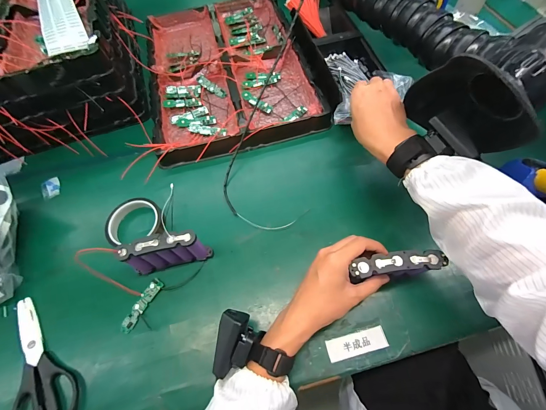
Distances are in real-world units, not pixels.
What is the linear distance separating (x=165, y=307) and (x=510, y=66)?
53.1 cm

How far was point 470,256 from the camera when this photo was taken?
0.926 feet

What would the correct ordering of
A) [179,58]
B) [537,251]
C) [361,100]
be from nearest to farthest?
[537,251] → [361,100] → [179,58]

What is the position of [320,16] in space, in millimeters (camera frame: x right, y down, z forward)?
(122, -486, 684)

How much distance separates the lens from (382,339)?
14.16 inches

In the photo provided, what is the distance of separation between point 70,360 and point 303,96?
616mm

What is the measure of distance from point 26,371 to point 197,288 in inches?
9.77

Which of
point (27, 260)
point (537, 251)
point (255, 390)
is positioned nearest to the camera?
point (537, 251)

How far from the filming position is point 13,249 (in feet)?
1.451

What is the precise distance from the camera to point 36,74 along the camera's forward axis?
600 millimetres

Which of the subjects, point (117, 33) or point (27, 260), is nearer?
point (27, 260)

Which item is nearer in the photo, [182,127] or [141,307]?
[141,307]

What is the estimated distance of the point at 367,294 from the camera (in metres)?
0.335

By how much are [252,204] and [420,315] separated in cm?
31.1

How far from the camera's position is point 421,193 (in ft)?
0.987

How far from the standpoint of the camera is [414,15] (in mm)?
476

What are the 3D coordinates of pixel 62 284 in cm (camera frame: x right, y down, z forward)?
(-33.7, 12.7, 42.3)

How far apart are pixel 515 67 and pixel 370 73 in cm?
28.6

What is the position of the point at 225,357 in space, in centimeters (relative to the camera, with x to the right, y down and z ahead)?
(-5.5, 17.8, 31.0)

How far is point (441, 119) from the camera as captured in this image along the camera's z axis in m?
0.323

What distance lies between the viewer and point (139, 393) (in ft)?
1.151

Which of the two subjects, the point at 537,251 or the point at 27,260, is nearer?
the point at 537,251

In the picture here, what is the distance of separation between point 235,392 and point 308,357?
111 millimetres
